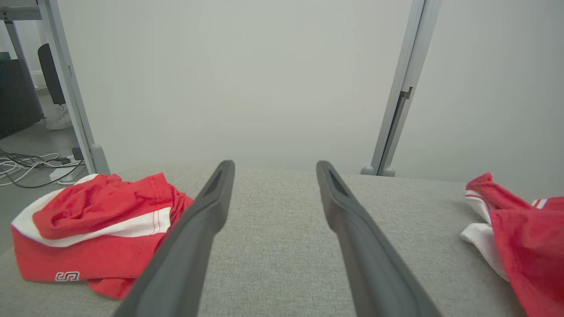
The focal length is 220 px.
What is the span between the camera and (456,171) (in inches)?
27.50

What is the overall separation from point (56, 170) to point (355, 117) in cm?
147.0

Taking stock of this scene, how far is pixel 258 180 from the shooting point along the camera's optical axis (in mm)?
385

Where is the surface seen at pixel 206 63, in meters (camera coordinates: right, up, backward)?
(-0.215, 0.260, -0.615)

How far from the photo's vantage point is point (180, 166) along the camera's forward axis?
0.437 metres

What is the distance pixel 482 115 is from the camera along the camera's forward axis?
2.021 feet

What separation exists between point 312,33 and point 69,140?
1657mm

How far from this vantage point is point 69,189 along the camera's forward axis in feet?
0.846

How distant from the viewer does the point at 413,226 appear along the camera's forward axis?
0.285 m

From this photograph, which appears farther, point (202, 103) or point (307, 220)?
point (202, 103)

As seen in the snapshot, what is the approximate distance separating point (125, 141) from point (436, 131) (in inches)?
40.43

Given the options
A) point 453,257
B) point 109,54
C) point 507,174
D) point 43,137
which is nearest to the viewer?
point 453,257

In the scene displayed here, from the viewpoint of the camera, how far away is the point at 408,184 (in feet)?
1.315

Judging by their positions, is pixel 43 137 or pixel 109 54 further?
pixel 43 137

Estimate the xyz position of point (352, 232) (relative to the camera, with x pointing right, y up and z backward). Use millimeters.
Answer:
(23, -26, -70)

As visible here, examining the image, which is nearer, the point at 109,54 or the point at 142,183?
the point at 142,183

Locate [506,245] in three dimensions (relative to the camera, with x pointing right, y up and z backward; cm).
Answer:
(24.1, -9.9, -21.8)

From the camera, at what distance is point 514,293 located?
0.658 feet

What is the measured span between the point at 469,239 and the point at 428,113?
0.478 m

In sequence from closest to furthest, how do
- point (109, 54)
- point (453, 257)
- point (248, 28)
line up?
1. point (453, 257)
2. point (248, 28)
3. point (109, 54)

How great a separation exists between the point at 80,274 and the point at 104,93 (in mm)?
690

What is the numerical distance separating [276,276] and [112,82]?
2.524 feet

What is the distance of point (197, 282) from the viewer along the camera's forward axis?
6.5 cm
